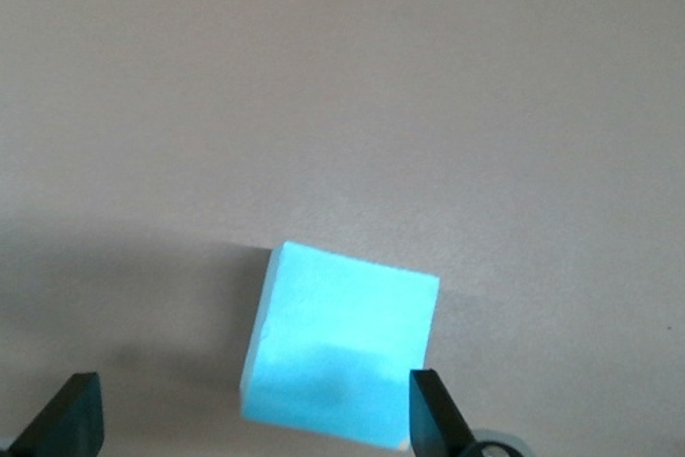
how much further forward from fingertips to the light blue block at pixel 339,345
2.1 centimetres.
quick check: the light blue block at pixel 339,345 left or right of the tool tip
Right.
